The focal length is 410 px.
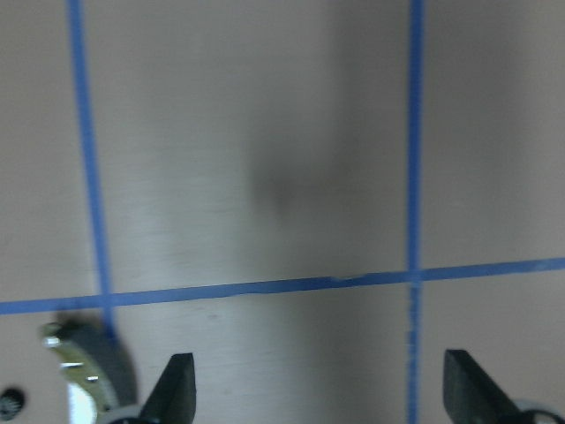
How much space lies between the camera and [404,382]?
1.108 ft

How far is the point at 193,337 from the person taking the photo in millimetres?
321

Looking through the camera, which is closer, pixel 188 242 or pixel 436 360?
pixel 188 242

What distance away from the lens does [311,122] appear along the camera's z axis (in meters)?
0.299

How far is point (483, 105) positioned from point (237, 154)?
18.6 centimetres

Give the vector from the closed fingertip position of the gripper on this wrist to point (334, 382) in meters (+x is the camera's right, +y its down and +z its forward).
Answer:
(0.027, 0.081, 0.174)

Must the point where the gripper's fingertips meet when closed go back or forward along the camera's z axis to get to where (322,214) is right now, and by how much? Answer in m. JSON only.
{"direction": "forward", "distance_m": 0.150}

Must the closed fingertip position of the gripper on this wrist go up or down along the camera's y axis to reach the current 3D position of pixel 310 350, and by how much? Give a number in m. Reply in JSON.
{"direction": "down", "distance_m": 0.053}

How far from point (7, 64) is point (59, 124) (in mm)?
52

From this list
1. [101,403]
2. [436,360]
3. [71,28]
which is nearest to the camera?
[71,28]

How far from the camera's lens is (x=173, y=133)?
294 mm

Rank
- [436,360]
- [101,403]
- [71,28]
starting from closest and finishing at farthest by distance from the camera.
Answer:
[71,28] < [101,403] < [436,360]

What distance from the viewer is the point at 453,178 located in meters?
0.312

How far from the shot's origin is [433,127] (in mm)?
305

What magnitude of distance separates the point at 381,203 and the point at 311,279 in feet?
0.263

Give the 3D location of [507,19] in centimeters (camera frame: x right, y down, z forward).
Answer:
(16.0, -13.9, 29.5)

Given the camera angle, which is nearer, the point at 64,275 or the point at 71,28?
the point at 71,28

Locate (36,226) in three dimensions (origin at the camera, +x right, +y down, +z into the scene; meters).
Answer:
(-0.183, 0.011, 0.299)

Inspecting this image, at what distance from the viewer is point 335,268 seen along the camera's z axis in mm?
318

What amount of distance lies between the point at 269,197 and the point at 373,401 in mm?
192

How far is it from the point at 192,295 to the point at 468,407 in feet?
0.750

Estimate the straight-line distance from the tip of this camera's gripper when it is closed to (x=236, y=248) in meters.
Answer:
0.161

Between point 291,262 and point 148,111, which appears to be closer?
point 148,111

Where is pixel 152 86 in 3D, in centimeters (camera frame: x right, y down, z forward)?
(-9.5, -8.8, 28.8)

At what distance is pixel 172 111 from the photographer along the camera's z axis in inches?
11.49

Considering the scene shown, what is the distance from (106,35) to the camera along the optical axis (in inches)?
11.07

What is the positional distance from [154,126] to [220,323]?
0.157 m
